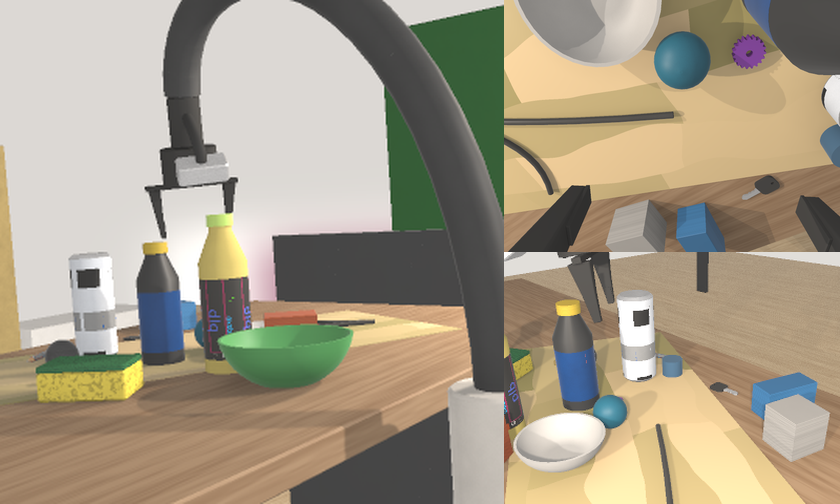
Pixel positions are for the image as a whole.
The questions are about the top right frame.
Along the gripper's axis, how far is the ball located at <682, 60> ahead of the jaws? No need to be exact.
About 10 centimetres along the axis.
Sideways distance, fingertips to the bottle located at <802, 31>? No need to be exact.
About 4 centimetres right.
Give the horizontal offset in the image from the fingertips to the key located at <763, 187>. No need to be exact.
Estimate: 9 centimetres right.
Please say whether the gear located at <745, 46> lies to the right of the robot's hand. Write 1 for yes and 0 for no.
1
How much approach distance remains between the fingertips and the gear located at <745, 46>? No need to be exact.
13 centimetres more.
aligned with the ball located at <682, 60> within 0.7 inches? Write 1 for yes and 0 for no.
0
